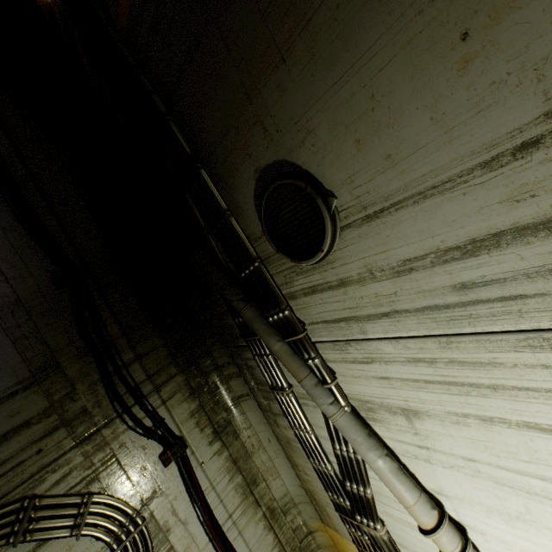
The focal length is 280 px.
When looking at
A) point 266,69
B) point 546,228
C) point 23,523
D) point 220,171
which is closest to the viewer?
point 546,228

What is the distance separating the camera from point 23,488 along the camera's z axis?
3258mm

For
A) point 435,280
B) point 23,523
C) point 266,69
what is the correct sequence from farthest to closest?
point 23,523
point 266,69
point 435,280

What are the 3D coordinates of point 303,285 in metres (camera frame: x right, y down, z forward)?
(0.27, 0.10, 2.76)

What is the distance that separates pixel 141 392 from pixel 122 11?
4701 mm

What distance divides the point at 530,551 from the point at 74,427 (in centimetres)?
493

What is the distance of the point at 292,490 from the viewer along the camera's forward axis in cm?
511

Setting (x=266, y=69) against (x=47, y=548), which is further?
(x=47, y=548)

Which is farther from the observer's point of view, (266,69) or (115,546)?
(115,546)

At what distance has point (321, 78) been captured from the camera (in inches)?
71.4

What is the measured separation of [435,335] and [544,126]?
1352mm

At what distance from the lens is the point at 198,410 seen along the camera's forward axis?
4602 millimetres

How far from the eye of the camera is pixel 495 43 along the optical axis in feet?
4.07

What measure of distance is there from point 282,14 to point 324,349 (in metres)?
2.79

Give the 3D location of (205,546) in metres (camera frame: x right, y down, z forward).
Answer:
(-1.08, 4.14, 4.22)

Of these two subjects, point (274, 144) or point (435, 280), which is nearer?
point (435, 280)

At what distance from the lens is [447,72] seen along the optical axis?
139cm

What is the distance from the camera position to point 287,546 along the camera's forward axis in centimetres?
498

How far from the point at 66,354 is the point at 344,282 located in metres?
3.84

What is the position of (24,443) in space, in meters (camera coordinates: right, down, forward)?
(-3.04, 2.03, 3.34)

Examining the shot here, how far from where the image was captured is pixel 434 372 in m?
2.15

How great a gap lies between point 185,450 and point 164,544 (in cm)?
120

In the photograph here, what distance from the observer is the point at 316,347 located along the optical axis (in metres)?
3.03
